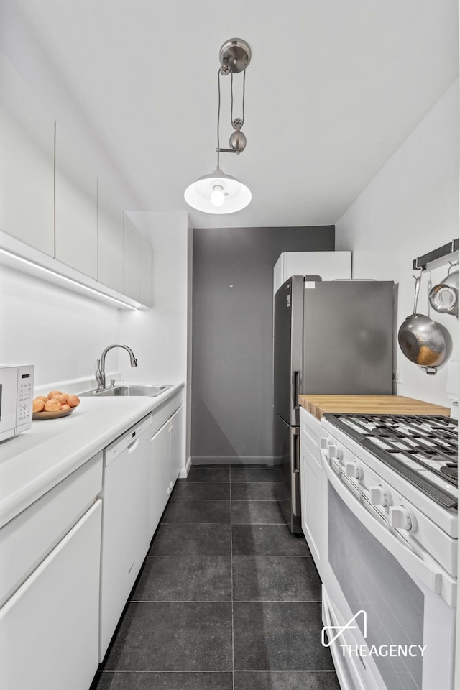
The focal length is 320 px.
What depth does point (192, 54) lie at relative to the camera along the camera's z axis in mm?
1425

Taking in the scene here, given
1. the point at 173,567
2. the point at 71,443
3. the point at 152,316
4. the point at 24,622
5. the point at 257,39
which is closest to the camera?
the point at 24,622

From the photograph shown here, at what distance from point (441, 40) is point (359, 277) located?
1.61m

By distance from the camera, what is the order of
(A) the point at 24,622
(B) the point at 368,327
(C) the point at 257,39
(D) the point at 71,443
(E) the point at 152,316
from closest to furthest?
1. (A) the point at 24,622
2. (D) the point at 71,443
3. (C) the point at 257,39
4. (B) the point at 368,327
5. (E) the point at 152,316

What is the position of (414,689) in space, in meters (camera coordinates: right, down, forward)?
(0.40, 0.75, 0.70)

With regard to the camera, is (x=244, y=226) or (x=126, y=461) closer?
(x=126, y=461)

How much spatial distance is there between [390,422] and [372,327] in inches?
39.8

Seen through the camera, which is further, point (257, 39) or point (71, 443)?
point (257, 39)

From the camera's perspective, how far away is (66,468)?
898 millimetres

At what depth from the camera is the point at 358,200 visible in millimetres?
2791

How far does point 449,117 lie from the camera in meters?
1.59

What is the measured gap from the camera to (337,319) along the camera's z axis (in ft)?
7.13

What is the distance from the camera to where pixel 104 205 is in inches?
78.4

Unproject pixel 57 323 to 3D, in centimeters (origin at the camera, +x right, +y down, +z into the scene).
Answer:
(-111, -14, 209)

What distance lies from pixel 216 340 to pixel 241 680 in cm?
265

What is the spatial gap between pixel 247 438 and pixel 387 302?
203 cm

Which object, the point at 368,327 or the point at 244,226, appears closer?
the point at 368,327

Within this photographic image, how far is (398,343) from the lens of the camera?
6.66ft

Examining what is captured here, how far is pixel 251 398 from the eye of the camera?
3480 millimetres

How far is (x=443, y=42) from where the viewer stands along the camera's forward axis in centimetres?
136

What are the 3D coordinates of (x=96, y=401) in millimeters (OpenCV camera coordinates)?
(-801, 339, 1939)

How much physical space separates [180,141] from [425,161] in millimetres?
1450

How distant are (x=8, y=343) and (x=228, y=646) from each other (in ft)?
5.59
